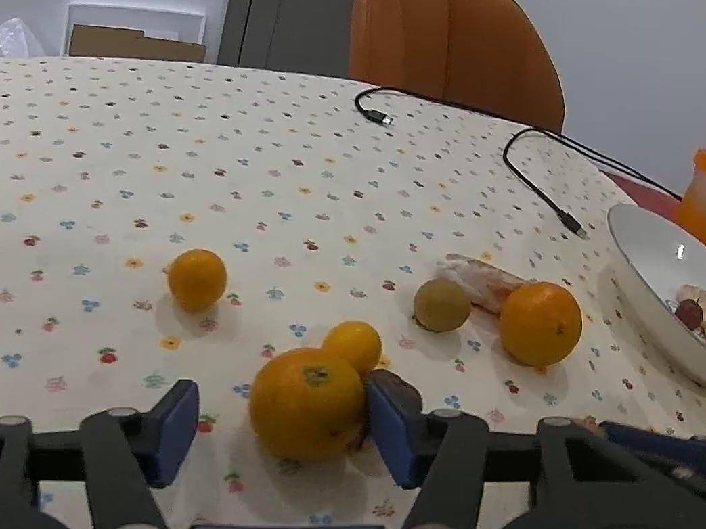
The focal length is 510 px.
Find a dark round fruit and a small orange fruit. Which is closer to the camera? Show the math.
Dark round fruit: pixel (692, 306), depth ≈ 27.8 cm
Small orange fruit: pixel (195, 272), depth ≈ 20.1 cm
Comparison: 20.1 < 27.8
Answer: small orange fruit
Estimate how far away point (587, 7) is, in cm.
107.3
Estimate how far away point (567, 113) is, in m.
1.200
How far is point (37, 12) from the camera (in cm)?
134.8
